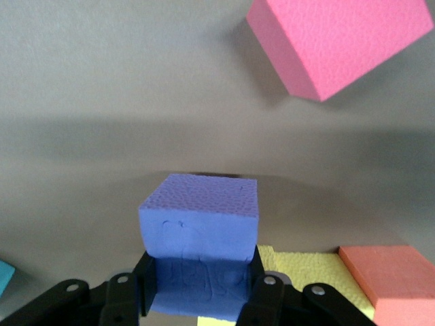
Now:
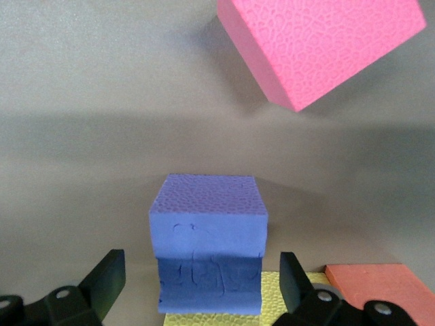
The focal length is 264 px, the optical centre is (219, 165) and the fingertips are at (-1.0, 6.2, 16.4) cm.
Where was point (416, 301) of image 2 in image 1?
[422, 275]
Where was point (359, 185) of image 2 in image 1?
[365, 180]
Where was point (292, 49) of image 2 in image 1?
[320, 47]
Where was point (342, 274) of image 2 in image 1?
[355, 253]
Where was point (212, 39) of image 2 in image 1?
[241, 39]
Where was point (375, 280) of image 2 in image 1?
[385, 258]
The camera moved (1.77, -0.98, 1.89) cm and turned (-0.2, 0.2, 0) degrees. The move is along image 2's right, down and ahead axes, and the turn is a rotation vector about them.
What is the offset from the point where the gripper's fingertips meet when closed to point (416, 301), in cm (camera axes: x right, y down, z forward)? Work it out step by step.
In image 1: (422, 275)
Lens distortion: small
With the camera's turn undone = (422, 275) rotated by (0.2, -0.2, 0) degrees = (420, 274)
Shift in y = 274 - 301 = -27 px
Pixels from centre = 274 - 165 = 109 px
Depth = (focal length × move down - pixels from centre × move ahead) / shift = (264 × (-0.98) - 109 × 1.89) / (-27) = (-258.72 - 206.01) / (-27) = -464.73 / (-27) = 17.2 cm
Right of the camera = (x - centre x) × depth / focal length = (416 - 219) × 17.2 / 264 = 12.8 cm
Down from the camera = (y - centre y) × depth / focal length = (301 - 165) × 17.2 / 264 = 8.9 cm
Offset = (right, down, depth) - fingertips = (12.8, 8.9, 17.2) - (-1.0, 6.2, 16.4) = (13.8, 2.7, 0.8) cm
Would the fingertips close on that exact spot? no
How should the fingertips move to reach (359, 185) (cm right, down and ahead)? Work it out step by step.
In image 1: (365, 180)
Lens distortion: small
With the camera's turn undone = (365, 180) rotated by (0.2, -0.2, 0) degrees = (364, 179)
Shift in y = 179 - 185 = -6 px, too small to triangulate
Depth by eye ≈ 18.5 cm
Right of the camera = (x - centre x) × depth / focal length = (359 - 219) × 18.5 / 264 = 9.8 cm
Down from the camera = (y - centre y) × depth / focal length = (185 - 165) × 18.5 / 264 = 1.4 cm
Offset = (right, down, depth) - fingertips = (9.8, 1.4, 18.5) - (-1.0, 6.2, 16.4) = (10.8, -4.8, 2.1) cm
Would the fingertips close on that exact spot? no
